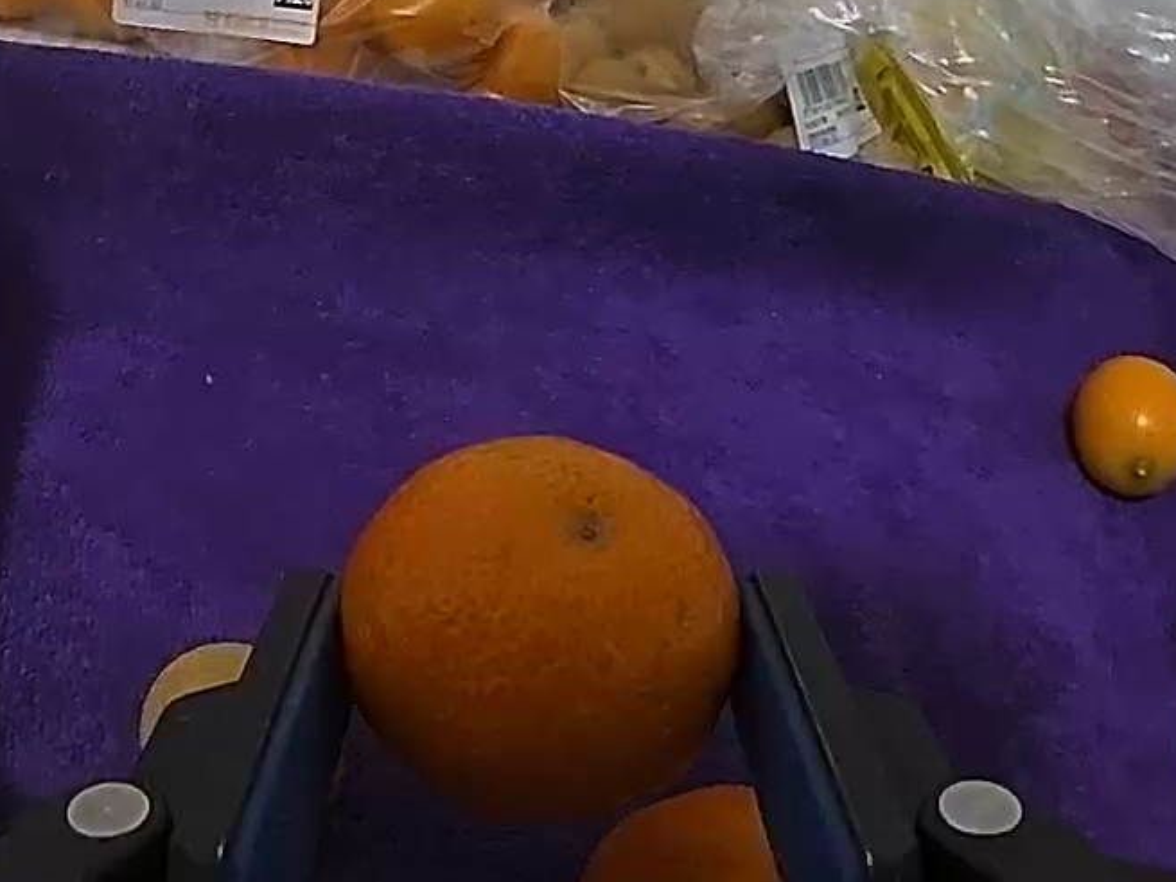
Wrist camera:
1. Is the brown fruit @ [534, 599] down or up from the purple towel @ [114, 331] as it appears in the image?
down
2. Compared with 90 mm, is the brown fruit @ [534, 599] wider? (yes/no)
No.
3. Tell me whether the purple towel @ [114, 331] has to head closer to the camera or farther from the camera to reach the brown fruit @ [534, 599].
closer
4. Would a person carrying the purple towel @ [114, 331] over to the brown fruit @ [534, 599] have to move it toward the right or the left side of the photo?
right
